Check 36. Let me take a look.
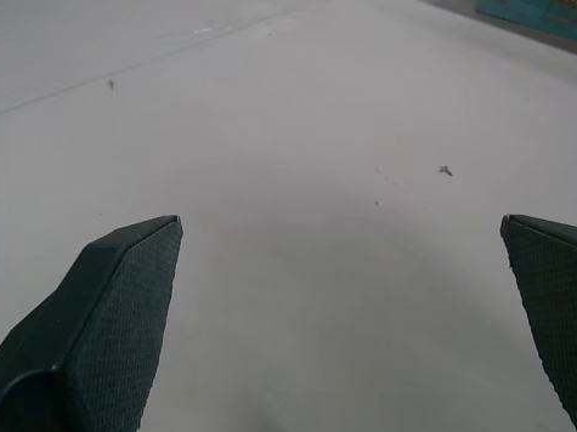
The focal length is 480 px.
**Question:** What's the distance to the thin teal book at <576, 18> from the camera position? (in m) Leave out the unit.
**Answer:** 0.396

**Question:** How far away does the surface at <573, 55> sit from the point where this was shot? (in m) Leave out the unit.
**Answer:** 0.389

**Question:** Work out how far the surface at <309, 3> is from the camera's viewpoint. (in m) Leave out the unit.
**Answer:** 0.414

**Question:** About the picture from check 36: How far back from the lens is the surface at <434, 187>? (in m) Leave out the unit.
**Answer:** 0.248

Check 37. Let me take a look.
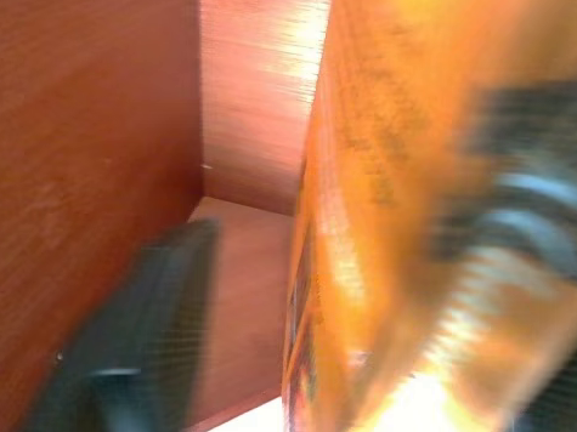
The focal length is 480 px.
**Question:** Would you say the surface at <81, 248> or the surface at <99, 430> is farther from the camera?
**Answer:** surface at <81, 248>

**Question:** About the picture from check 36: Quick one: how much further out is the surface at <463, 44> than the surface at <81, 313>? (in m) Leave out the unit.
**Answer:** 0.323

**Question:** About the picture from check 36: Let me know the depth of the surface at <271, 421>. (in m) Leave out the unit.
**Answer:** 0.155

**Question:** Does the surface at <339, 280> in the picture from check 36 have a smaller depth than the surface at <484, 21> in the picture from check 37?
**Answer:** No.

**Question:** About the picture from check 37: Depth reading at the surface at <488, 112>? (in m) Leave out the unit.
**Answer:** 0.051

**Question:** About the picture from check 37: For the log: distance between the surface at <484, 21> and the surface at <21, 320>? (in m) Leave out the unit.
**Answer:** 0.187

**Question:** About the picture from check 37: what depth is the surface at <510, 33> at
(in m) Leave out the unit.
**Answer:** 0.048

